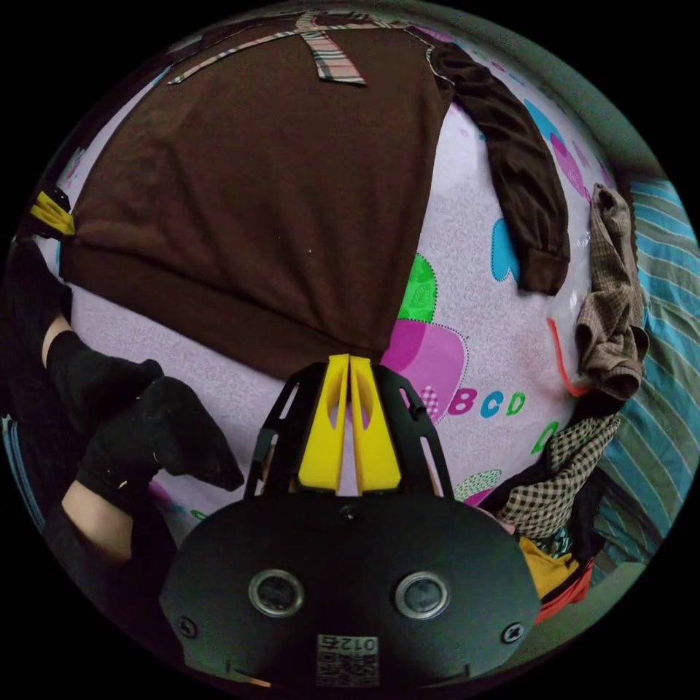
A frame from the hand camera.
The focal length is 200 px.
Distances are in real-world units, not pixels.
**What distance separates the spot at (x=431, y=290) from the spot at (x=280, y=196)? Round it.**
about 15 cm

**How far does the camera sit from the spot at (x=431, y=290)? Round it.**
about 17 cm

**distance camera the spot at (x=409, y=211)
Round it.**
about 14 cm

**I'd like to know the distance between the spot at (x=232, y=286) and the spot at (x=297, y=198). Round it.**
about 9 cm

